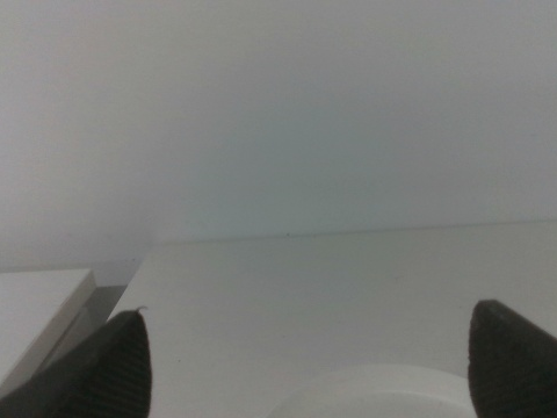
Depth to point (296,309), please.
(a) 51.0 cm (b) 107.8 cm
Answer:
(a)
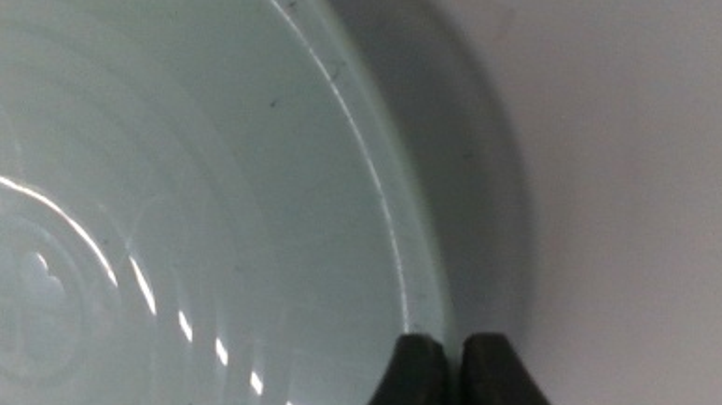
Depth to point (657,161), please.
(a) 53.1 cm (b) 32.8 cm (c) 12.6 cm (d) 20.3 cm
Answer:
(d)
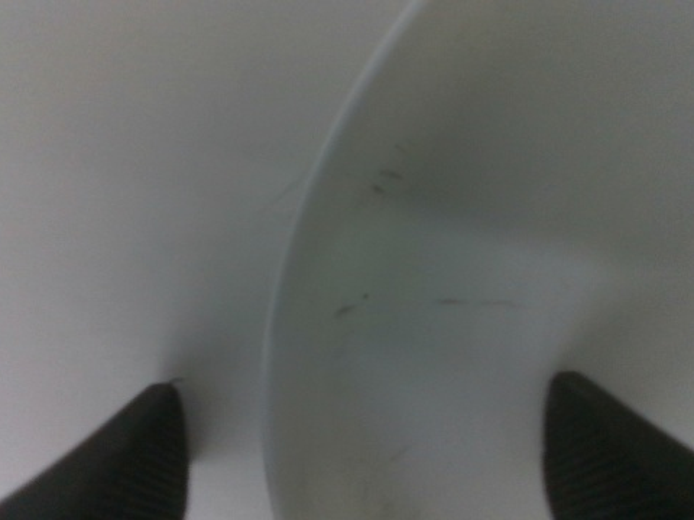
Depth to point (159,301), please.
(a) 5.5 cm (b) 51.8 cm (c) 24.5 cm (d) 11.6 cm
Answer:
(d)
